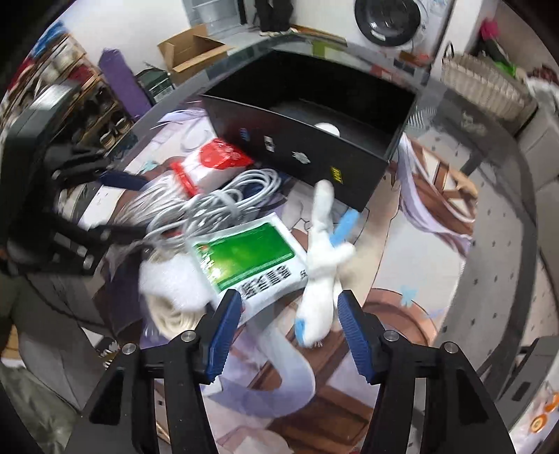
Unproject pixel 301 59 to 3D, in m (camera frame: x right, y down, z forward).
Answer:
(0.014, -0.218, 0.188)

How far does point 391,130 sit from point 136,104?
1271 mm

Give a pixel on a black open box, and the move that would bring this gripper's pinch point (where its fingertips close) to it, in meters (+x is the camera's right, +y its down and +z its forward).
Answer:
(314, 132), offset (0.016, -0.112, 0.006)

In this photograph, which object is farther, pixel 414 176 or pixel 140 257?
pixel 414 176

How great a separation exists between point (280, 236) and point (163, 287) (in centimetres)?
10.8

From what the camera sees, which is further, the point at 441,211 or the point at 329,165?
the point at 441,211

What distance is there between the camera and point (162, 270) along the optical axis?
0.520ft

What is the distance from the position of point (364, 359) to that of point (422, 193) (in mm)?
187

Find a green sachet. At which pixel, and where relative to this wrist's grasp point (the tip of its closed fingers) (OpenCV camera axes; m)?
(252, 254), offset (-0.029, -0.027, 0.028)

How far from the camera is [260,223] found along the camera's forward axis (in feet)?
0.573

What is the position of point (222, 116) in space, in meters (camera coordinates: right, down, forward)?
(-0.063, -0.118, 0.170)

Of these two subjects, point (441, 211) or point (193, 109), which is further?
point (193, 109)

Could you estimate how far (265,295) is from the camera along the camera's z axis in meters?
0.145

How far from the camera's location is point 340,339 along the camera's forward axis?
0.496ft

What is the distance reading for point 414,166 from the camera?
0.199 meters

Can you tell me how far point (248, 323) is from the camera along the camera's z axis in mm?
157

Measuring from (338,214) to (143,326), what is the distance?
0.690 ft

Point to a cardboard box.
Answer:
[188,48]

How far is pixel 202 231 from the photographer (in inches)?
6.39

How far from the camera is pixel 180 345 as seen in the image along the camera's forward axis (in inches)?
2.53
